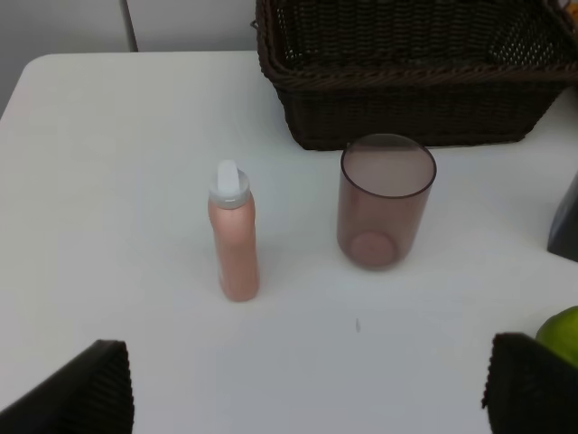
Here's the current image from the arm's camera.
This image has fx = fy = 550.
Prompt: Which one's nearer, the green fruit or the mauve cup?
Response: The green fruit is closer to the camera.

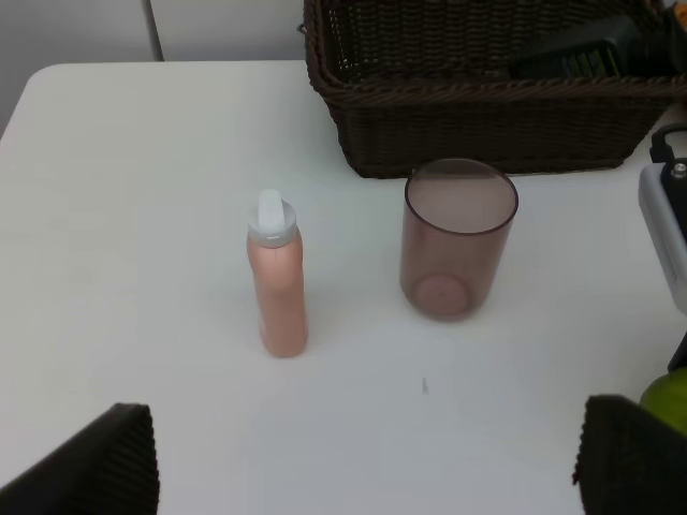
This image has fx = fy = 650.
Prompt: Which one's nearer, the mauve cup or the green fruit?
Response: The green fruit is closer to the camera.

